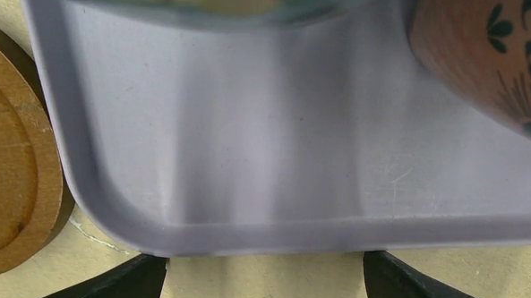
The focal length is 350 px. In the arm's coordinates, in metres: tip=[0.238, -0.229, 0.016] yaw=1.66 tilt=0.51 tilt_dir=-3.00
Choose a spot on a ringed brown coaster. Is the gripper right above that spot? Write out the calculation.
Ringed brown coaster: pixel (32, 202)
Where the gripper would land: (264, 251)
Error right in the picture: about -0.088 m
Error up in the picture: about 0.026 m
Picture right, in the arm's axes = (cos(yaw), sin(yaw)) = (cos(1.66), sin(1.66)) = (-0.089, 0.996)
Picture up, in the arm's axes = (-sin(yaw), cos(yaw)) = (-0.996, -0.089)
Move = error right * picture right + error up * picture up = -0.088 * (-0.089, 0.996) + 0.026 * (-0.996, -0.089) = (-0.018, -0.090) m
Goal = tip + move = (0.238, -0.229) + (-0.018, -0.090) = (0.220, -0.319) m
Length of the move = sqrt((-0.018)^2 + (-0.090)^2) = 0.092 m
Lined up (within 0.02 m)? 0.092 >= 0.02, so no
